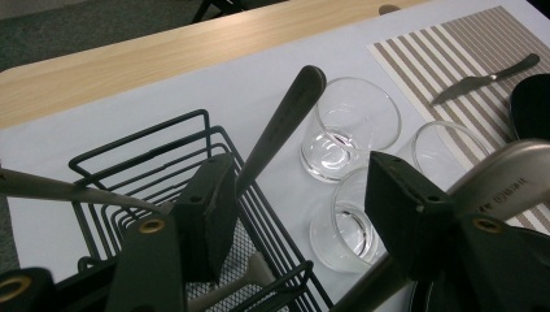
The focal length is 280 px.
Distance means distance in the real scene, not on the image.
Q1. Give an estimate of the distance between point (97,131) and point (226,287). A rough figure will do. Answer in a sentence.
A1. The real-world distance between point (97,131) and point (226,287) is approximately 9 in.

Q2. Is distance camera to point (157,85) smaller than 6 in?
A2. no

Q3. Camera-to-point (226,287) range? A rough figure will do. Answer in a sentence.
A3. Point (226,287) sits 6 in from the camera.

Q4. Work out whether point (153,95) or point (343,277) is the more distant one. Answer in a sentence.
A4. Ranking point (153,95) and point (343,277) by depth, the farther comes out as point (153,95).

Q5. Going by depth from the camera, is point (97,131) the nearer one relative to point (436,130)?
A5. no

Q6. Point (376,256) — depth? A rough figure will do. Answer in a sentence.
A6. Looking through the camera, point (376,256) is about 10 in away.

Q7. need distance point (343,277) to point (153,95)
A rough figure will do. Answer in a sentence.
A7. The distance from point (343,277) to point (153,95) is 11 in.

